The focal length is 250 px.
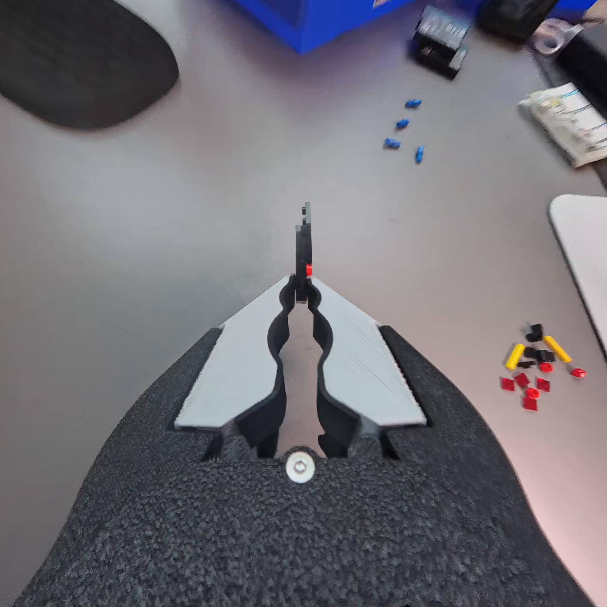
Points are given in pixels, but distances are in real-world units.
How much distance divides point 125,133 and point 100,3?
130mm

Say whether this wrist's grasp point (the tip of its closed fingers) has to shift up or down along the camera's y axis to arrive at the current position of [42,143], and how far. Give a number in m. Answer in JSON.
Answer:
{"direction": "up", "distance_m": 0.105}

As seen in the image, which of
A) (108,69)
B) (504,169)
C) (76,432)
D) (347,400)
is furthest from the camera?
(504,169)

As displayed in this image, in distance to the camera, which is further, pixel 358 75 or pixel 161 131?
pixel 358 75

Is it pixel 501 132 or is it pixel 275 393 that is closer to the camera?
pixel 275 393

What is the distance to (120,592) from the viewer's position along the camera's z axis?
0.038m

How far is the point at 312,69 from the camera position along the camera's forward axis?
0.262 meters

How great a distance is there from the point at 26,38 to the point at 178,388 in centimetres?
31.6

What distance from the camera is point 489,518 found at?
0.048 m

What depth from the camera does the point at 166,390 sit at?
0.235 feet

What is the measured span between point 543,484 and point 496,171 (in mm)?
272

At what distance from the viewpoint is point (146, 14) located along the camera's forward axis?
24.9 cm

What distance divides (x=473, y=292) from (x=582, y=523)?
0.164 meters

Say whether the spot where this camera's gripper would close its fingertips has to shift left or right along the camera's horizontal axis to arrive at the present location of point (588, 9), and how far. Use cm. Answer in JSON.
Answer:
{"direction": "right", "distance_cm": 45.9}

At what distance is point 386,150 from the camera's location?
24.4 centimetres

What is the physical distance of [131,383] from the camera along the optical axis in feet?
0.494

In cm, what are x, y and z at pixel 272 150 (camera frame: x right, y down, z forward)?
(-2.7, -13.4, 22.2)

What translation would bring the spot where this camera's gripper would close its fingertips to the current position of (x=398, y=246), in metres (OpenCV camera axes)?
(0.079, -0.033, 0.059)

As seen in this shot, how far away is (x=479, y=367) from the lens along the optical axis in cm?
18.9

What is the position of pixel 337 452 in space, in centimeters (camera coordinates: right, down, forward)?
(2.1, 9.1, 15.6)

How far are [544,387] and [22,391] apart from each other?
0.338m

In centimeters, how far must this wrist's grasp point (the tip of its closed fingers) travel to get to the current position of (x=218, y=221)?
9.0

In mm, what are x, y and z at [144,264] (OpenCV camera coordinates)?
(-108, -26, 174)

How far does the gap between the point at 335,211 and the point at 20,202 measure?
224mm

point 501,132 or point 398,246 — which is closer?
point 398,246

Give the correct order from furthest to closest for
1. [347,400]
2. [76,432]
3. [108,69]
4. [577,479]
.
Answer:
1. [108,69]
2. [577,479]
3. [76,432]
4. [347,400]

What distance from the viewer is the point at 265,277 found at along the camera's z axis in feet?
0.608
